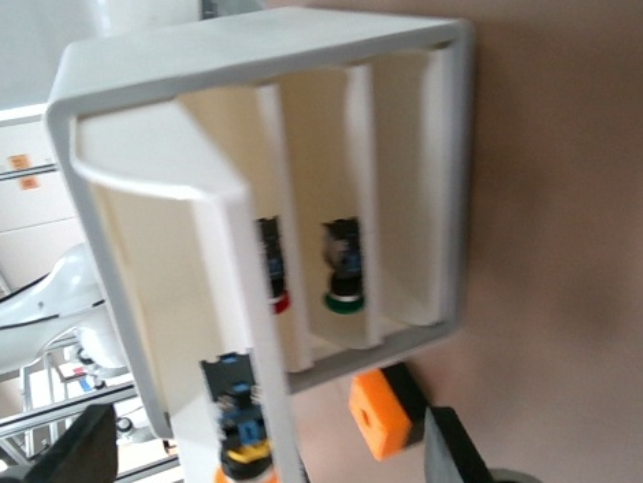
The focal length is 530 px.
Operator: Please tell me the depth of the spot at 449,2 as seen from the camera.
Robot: 40.6 cm.
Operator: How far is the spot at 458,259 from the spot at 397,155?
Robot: 10.7 cm.
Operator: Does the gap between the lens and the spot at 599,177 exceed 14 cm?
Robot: Yes.
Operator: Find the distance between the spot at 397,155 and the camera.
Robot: 44.5 cm.
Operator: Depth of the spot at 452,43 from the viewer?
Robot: 38.0 cm.
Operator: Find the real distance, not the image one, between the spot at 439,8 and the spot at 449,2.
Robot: 1.3 cm.
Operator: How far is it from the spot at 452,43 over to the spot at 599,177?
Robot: 14.1 cm.
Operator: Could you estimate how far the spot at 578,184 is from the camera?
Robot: 33.5 cm.
